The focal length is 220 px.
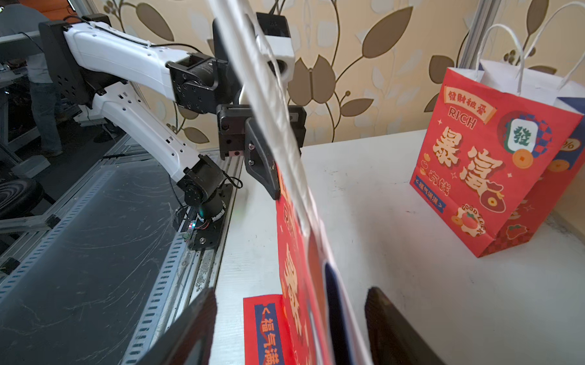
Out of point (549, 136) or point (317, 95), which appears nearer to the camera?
point (549, 136)

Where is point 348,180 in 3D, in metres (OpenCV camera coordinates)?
(0.153, -0.005, 0.597)

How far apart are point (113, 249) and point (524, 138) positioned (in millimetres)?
816

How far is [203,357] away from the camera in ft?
0.285

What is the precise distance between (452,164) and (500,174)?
0.086 meters

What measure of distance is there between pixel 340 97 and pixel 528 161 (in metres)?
0.508

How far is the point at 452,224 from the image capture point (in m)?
0.449

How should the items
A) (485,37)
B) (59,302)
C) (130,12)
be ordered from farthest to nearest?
(130,12) → (485,37) → (59,302)

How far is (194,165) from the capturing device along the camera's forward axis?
46.9 centimetres

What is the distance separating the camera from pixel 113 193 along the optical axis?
0.697 m

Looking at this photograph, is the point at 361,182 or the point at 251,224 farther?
the point at 361,182

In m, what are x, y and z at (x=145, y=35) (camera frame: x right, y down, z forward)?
(-0.412, -0.385, 0.603)

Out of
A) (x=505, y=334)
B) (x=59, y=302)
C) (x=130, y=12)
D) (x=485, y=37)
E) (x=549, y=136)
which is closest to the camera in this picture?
(x=549, y=136)

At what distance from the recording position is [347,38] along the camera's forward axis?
61.5 cm

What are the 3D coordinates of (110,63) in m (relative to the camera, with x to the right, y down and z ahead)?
(-0.270, -0.165, 0.318)

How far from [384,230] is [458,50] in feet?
1.852

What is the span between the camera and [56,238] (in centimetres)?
58.8

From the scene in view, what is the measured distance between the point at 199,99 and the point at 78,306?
18.72 inches

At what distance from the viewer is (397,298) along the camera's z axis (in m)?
0.377

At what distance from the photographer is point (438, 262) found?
1.343 ft

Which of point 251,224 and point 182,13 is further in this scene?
point 182,13

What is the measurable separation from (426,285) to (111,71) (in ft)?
1.981

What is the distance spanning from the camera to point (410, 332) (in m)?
0.072
